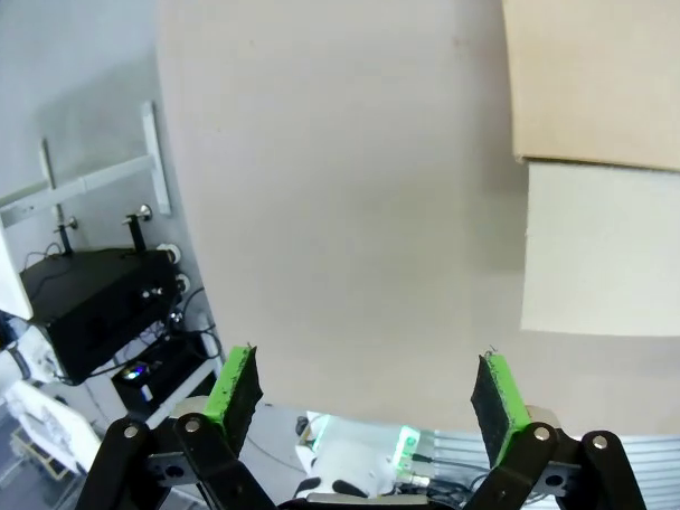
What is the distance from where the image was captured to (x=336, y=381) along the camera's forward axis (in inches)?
18.97

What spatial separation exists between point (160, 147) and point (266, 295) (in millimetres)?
1301

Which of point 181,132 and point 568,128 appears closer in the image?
point 568,128

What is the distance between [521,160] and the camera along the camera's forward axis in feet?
0.720

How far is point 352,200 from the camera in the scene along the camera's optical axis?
382mm

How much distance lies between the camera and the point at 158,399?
1.557 m

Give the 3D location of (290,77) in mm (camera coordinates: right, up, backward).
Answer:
(-47, 165, -353)

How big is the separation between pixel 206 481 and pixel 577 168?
233mm

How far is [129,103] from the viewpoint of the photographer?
58.40 inches

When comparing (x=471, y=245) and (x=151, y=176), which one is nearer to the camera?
(x=471, y=245)

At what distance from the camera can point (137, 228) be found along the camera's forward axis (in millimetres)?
1634

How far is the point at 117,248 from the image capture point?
1711mm

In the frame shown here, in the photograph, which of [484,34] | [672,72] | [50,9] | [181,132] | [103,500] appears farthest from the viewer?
[50,9]

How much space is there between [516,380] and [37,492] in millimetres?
4661

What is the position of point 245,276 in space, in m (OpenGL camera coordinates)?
(-0.110, -0.025, -0.465)

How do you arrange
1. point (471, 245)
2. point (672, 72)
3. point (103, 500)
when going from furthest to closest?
point (471, 245) → point (672, 72) → point (103, 500)

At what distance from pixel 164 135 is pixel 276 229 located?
130.9 centimetres

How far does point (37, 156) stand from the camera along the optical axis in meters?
1.862

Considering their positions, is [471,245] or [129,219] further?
[129,219]

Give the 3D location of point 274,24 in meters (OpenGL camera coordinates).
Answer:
(-0.062, 0.217, -0.337)

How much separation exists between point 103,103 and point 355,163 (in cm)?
170.7

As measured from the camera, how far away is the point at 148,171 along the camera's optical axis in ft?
5.181

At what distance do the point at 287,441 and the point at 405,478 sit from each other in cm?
159.5
